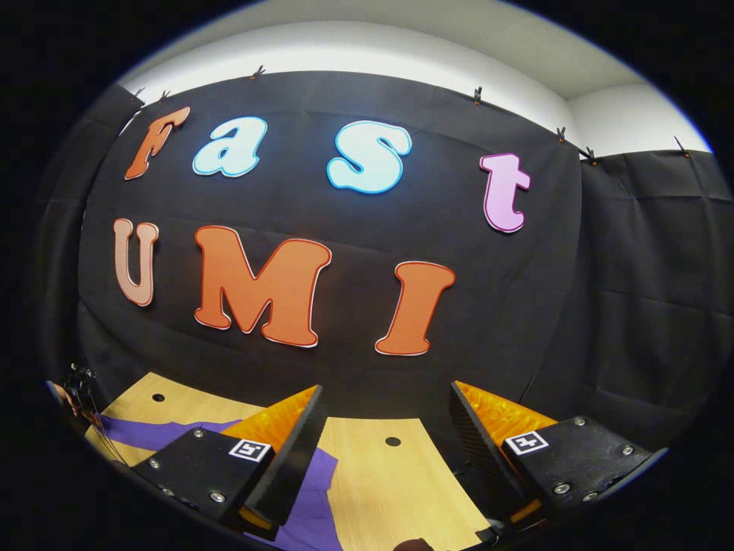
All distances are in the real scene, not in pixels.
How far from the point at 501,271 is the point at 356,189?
461 mm

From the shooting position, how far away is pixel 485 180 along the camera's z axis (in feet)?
1.874

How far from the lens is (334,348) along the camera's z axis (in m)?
0.616

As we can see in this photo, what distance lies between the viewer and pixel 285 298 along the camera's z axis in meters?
0.554

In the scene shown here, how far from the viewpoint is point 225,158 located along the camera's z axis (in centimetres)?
49.5

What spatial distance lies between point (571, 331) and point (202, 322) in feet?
4.057

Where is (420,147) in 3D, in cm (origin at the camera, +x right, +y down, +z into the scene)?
(13.2, -37.6, 54.2)

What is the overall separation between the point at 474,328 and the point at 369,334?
0.307 meters

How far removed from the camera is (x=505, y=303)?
2.095ft

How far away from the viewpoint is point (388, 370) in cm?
66.0

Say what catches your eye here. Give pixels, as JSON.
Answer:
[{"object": "purple garment", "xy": [311, 512]}, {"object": "table", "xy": [378, 490]}]

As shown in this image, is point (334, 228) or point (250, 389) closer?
point (334, 228)

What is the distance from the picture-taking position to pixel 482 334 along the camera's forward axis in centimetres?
65.5

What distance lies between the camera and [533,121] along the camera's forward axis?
572 mm

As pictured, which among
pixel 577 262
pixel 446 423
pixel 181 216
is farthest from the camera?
pixel 446 423

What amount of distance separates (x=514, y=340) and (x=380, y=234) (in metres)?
0.575

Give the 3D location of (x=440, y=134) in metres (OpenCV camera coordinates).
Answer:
(0.192, -0.438, 0.543)

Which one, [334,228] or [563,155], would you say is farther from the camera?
[563,155]
